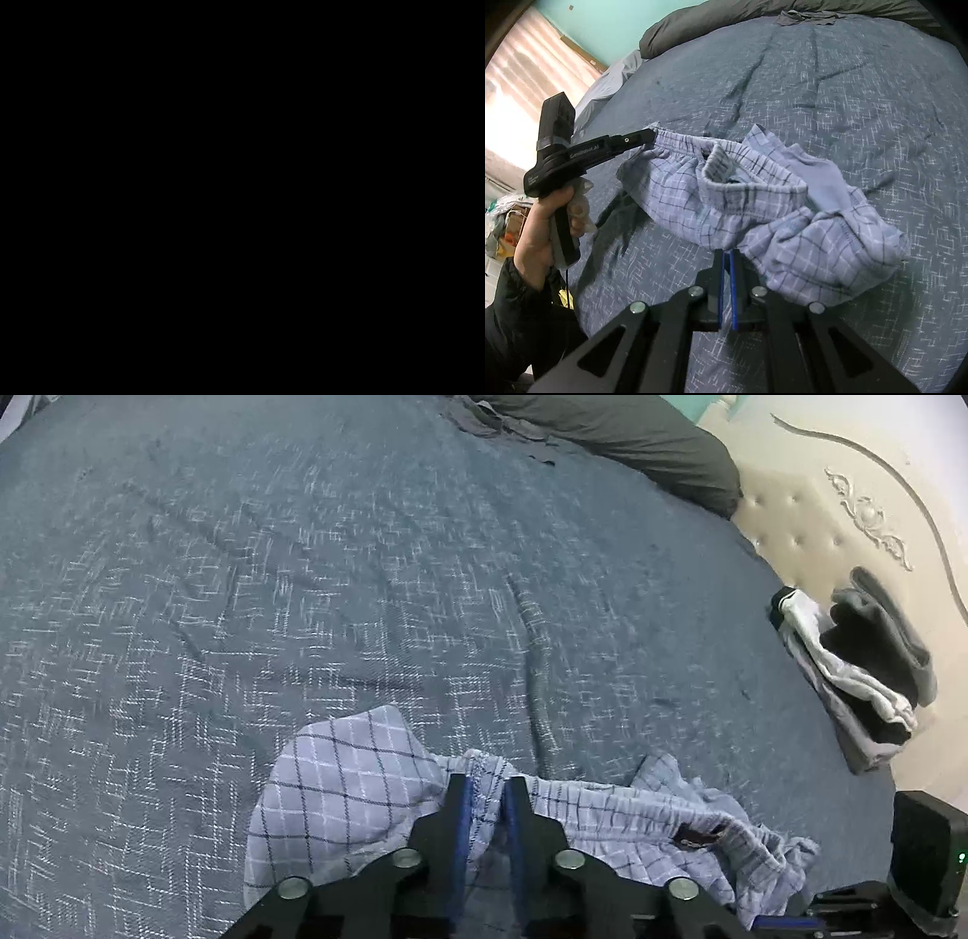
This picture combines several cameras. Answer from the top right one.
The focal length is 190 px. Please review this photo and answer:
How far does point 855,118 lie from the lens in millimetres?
148

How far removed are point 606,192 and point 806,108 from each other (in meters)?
0.35

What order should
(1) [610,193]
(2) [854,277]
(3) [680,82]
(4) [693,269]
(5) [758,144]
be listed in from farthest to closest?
(3) [680,82], (1) [610,193], (5) [758,144], (4) [693,269], (2) [854,277]

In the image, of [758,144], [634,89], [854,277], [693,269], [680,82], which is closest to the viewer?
[854,277]

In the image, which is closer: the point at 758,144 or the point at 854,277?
the point at 854,277

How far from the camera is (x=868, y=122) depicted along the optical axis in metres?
0.14

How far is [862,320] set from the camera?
86 millimetres

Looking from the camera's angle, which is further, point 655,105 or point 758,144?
point 655,105

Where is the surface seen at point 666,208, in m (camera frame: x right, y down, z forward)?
(-0.059, 0.002, 0.178)

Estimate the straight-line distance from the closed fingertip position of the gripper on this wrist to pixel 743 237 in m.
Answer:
0.02

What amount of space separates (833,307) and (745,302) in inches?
3.12

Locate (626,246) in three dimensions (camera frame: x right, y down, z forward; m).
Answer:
(-0.125, 0.049, 0.204)

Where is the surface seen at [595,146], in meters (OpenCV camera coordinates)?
(-0.135, -0.062, 0.149)

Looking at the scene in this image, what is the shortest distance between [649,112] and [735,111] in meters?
0.24

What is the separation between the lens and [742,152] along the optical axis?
0.503 ft

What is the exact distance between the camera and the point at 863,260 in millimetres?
80

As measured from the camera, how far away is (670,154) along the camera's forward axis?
205 millimetres

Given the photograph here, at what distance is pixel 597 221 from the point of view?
0.28 metres

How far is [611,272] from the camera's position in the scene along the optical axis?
0.20m

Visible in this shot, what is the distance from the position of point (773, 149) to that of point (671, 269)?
0.15 meters

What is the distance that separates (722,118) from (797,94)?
106 millimetres

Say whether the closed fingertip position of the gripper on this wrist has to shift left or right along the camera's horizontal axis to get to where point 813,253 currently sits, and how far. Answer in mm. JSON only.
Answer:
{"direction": "right", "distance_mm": 51}

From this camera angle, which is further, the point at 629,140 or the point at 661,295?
the point at 629,140

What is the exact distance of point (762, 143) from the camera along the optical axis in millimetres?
176

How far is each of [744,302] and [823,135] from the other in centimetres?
16.8

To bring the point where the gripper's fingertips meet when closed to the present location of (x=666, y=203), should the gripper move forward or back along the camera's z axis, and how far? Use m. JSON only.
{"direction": "forward", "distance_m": 0.049}

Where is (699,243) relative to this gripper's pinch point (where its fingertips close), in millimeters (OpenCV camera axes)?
(-24, -5, 26)
